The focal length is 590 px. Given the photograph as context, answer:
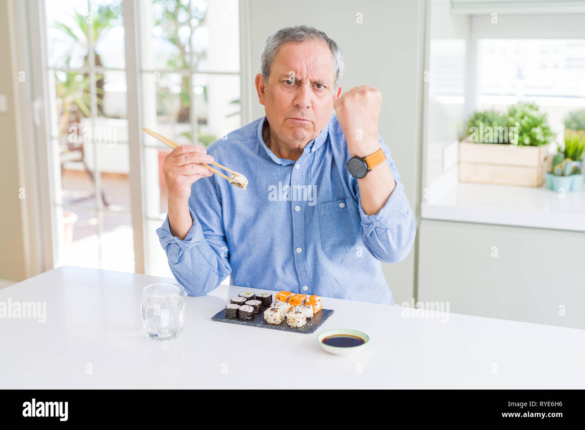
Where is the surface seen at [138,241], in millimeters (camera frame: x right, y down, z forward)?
(-885, 153, 3402)

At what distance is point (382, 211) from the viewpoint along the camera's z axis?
144 cm

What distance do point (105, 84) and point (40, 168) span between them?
69 cm

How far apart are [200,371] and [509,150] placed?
2.13 m

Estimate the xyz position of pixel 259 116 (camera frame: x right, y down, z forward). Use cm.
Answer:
(-16, -48, 287)

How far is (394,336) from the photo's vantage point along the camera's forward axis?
1.26 metres

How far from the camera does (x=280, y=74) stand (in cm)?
162

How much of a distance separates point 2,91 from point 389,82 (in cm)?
240

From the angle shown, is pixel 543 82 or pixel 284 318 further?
pixel 543 82

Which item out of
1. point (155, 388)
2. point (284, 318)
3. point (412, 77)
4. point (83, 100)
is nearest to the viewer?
point (155, 388)

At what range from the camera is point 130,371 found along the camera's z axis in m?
1.11

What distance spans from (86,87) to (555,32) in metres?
2.64

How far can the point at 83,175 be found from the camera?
4.32m

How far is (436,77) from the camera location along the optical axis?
256cm

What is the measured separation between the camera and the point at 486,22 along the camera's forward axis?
2.96 meters

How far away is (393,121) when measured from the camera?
2.56 m

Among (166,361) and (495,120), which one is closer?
(166,361)

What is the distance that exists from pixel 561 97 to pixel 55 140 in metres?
2.89

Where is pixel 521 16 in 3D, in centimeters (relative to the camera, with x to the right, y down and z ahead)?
(112, -97, 289)

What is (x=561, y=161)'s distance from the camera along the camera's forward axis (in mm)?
2686

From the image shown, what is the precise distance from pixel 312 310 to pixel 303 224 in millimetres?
373

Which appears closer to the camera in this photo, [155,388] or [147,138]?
[155,388]

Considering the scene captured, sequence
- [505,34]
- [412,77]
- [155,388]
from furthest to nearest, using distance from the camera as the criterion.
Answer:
[505,34] > [412,77] > [155,388]
